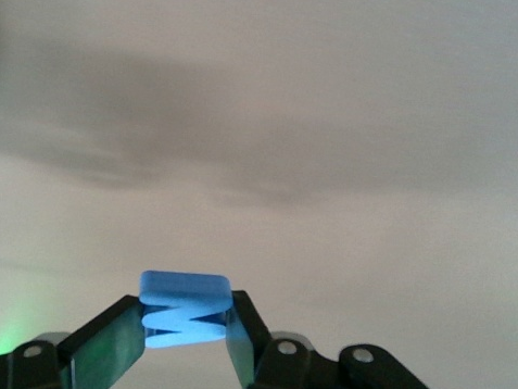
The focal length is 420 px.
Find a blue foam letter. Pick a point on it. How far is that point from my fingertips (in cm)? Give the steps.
Where the fingertips would meet: at (184, 322), depth ~ 16.4 cm
Blue foam letter: at (187, 304), depth ~ 14.0 cm
Ahead = object depth - fingertip depth = 14.0 - 16.4 = -2.4 cm
Right of the fingertips ~ 0.3 cm
Down from the fingertips ~ -1.5 cm
Straight-line distance = sqrt(ahead**2 + right**2 + down**2) = sqrt((-2.4)**2 + 0.3**2 + (-1.5)**2) = 2.8 cm
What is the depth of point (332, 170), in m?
0.204
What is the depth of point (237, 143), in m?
0.196
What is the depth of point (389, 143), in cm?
19.0
